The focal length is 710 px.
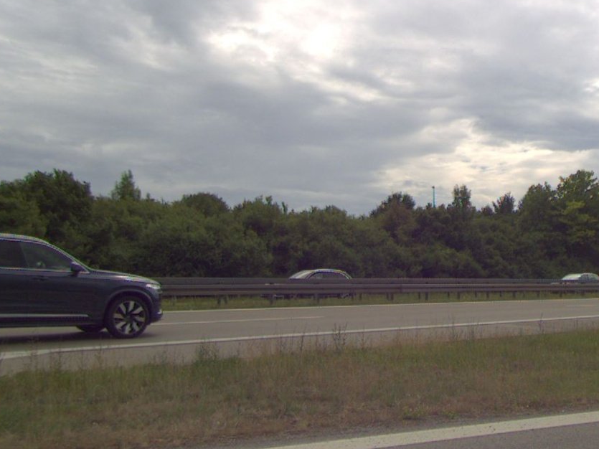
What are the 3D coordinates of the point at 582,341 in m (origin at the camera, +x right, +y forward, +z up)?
(5.09, 12.15, -2.02)

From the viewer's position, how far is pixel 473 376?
8.56 meters

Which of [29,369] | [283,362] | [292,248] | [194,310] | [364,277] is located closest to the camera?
[29,369]

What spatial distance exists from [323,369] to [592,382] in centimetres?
334

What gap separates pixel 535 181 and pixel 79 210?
47.6 metres

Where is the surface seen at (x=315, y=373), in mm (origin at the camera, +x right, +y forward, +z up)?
(205, 8715, -1763)

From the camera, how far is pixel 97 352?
10.3 metres

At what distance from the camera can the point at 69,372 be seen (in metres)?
7.82

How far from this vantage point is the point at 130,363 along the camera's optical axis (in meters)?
8.67

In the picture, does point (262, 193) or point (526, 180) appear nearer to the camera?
point (262, 193)

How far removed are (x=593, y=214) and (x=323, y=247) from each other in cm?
3619

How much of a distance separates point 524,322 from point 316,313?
17.5 ft

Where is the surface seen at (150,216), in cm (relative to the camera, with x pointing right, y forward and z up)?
(-913, 4588, 40)

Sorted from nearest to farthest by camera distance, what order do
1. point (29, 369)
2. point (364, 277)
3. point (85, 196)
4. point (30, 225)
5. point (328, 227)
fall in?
point (29, 369) → point (364, 277) → point (30, 225) → point (85, 196) → point (328, 227)

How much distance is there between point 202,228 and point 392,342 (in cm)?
3387

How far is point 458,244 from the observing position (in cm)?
6214

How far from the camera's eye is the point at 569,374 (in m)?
8.10

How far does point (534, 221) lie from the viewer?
69.5 meters

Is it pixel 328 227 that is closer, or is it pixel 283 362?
pixel 283 362

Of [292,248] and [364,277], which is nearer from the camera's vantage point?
[364,277]

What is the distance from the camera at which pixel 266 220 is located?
5432cm

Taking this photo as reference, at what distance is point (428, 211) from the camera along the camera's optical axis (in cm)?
6178

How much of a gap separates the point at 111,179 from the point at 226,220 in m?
9.87
